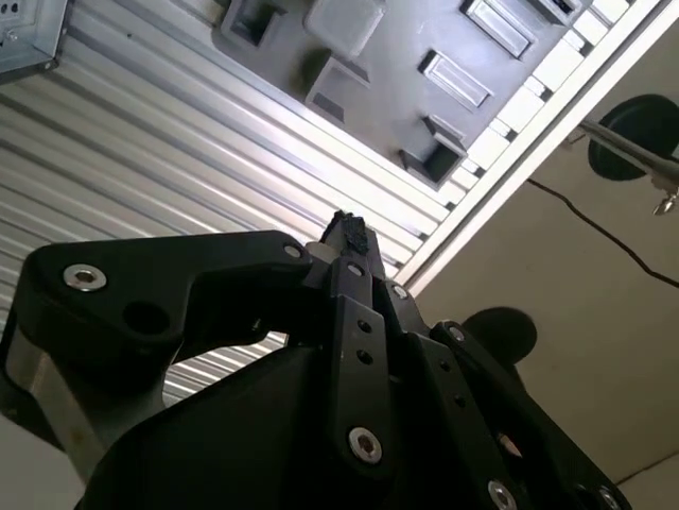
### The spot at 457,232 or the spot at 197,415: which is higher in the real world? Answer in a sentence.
The spot at 197,415 is higher.

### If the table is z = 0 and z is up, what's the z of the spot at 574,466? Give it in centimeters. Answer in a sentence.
It's 30.5cm up.

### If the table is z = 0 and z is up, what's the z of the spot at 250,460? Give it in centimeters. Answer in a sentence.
It's 31.6cm up.

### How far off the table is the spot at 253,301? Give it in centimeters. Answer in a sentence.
It's 27.0cm up.

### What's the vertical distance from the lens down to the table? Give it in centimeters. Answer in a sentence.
The camera is at 34.9cm.

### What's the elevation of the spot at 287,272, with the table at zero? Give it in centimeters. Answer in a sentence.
It's 26.5cm up.

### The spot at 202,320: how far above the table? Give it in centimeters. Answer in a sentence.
Its height is 28.1cm.

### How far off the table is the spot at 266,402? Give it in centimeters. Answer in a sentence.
It's 30.4cm up.

